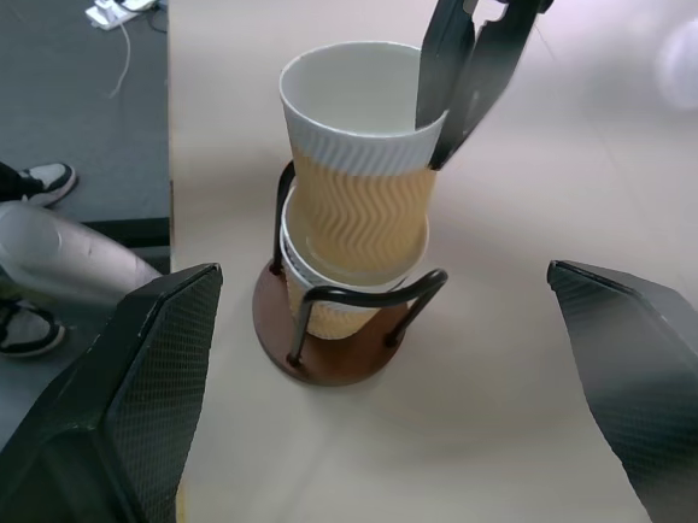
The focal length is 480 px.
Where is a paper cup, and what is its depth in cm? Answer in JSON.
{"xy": [349, 94], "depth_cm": 20.3}
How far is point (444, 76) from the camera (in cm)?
16.9
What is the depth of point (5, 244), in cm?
41.2
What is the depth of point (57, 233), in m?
0.47
